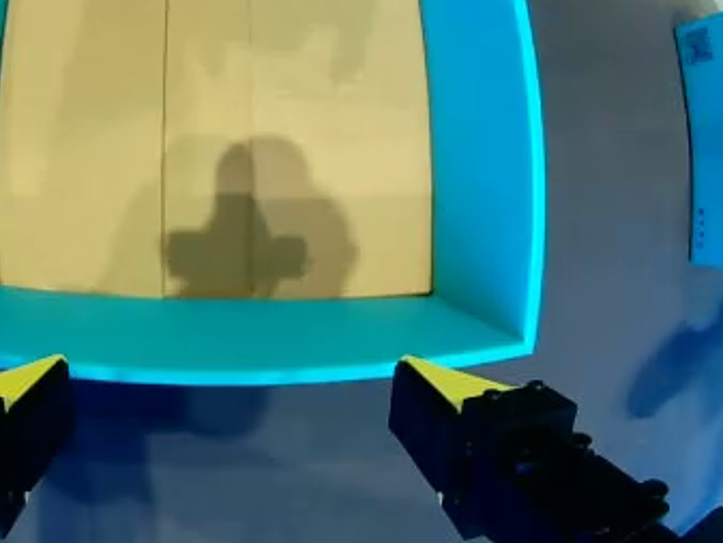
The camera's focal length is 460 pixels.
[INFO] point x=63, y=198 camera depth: 282 mm
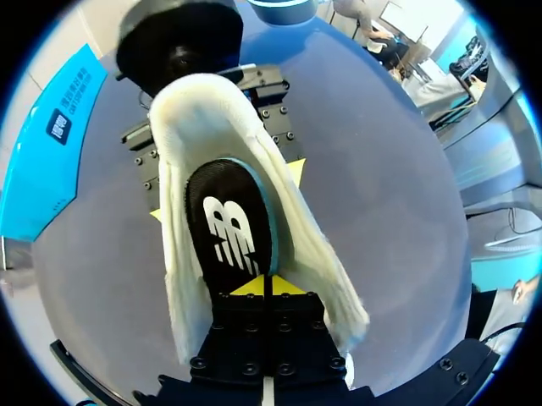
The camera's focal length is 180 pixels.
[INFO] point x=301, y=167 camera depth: 124 mm
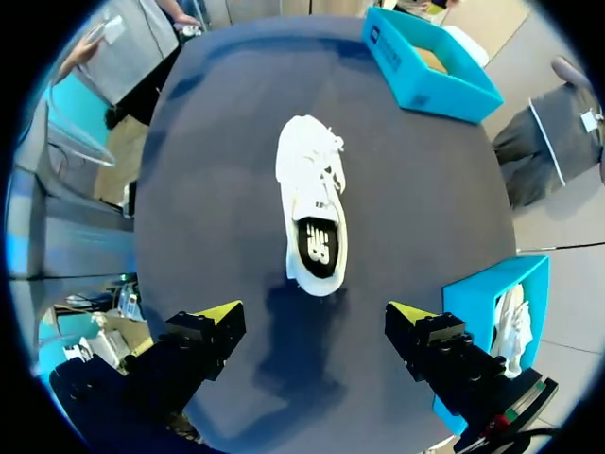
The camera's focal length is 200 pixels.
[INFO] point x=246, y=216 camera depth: 329 mm
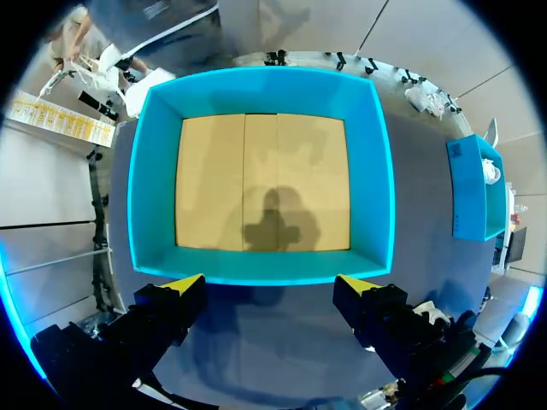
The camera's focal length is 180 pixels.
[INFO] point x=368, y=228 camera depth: 266 mm
